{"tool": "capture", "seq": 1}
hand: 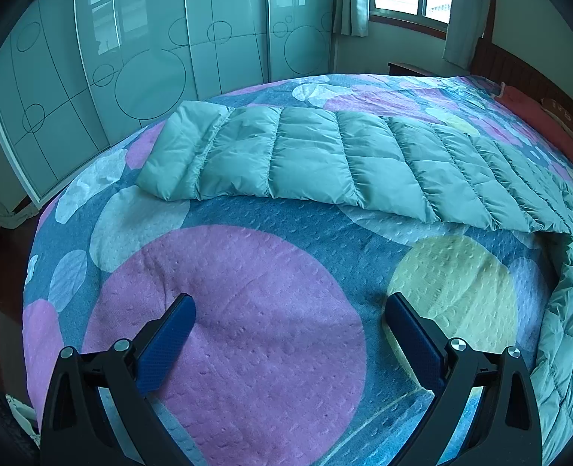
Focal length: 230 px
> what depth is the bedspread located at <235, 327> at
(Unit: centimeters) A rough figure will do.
10
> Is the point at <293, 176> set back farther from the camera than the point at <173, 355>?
yep
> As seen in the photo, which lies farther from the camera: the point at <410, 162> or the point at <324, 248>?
point at <410, 162>
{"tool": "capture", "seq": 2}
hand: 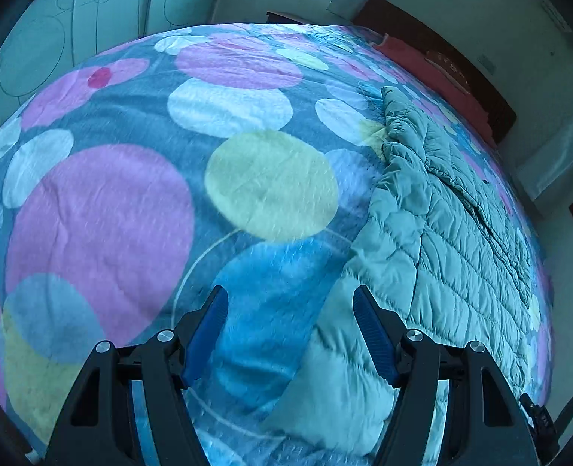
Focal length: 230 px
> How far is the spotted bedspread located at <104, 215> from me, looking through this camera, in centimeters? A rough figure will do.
11
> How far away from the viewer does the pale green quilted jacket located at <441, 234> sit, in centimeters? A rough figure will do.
19
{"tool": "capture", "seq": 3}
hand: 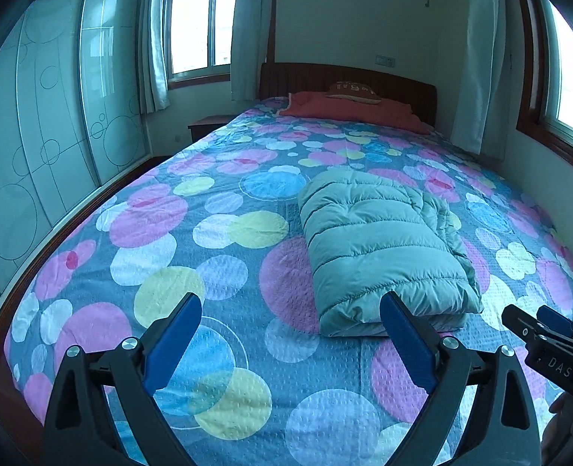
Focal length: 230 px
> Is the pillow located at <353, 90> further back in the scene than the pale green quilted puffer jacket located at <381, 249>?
yep
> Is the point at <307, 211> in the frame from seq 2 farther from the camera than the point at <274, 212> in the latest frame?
nope
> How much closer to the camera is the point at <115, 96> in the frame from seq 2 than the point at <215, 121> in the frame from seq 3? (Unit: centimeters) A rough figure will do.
149
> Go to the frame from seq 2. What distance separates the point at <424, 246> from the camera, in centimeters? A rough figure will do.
18
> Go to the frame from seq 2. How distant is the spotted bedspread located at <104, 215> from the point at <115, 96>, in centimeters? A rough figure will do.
14
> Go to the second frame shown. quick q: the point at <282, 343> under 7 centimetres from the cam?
nope
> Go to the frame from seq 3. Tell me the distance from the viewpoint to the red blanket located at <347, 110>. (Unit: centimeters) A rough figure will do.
126
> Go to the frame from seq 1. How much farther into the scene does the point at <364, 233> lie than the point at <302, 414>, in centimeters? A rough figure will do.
6
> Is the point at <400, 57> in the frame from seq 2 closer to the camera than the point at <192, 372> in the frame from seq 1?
nope
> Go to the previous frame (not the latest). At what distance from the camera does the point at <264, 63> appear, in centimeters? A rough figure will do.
26
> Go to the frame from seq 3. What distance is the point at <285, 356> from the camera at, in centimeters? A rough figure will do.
22
